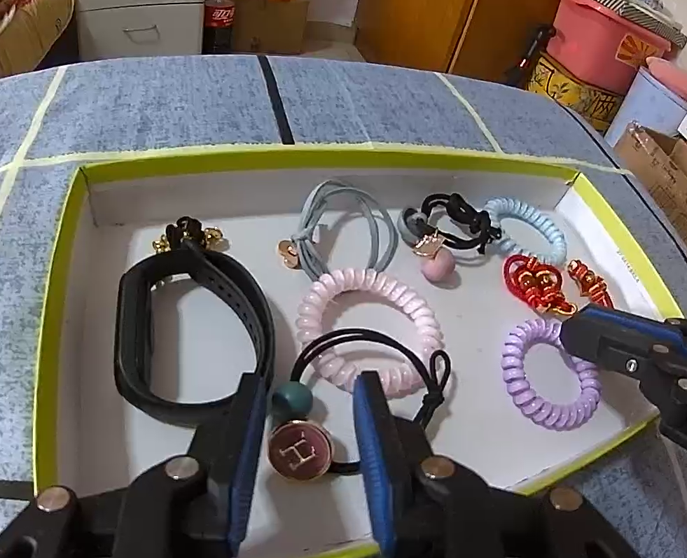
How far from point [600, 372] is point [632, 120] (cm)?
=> 94.1 cm
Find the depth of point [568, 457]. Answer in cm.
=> Approximately 15.1 cm.
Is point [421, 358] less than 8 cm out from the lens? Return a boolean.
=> false
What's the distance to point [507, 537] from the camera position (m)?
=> It's about 0.065 m away.
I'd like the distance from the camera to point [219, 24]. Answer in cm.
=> 118.2 cm or so.
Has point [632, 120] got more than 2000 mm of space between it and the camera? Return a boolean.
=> false
